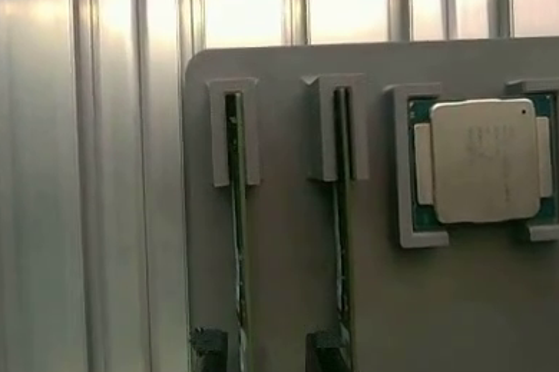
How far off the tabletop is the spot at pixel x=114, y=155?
Measured up from the tabletop, the spot at pixel x=114, y=155 is at 0.0 centimetres.
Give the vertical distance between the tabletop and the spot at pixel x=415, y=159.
The spot at pixel x=415, y=159 is 2.1 centimetres above the tabletop.
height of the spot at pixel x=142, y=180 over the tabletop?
The spot at pixel x=142, y=180 is 0.0 centimetres above the tabletop.
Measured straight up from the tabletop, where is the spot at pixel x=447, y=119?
Measured up from the tabletop, the spot at pixel x=447, y=119 is at 2.3 centimetres.
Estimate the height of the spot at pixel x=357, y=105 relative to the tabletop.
Measured up from the tabletop, the spot at pixel x=357, y=105 is at 3.2 centimetres.
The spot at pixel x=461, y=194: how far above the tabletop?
The spot at pixel x=461, y=194 is 2.3 centimetres above the tabletop.
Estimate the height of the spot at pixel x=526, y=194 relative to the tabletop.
Measured up from the tabletop, the spot at pixel x=526, y=194 is at 2.3 centimetres.
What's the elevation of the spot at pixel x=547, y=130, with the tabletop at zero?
Measured up from the tabletop, the spot at pixel x=547, y=130 is at 2.1 centimetres.
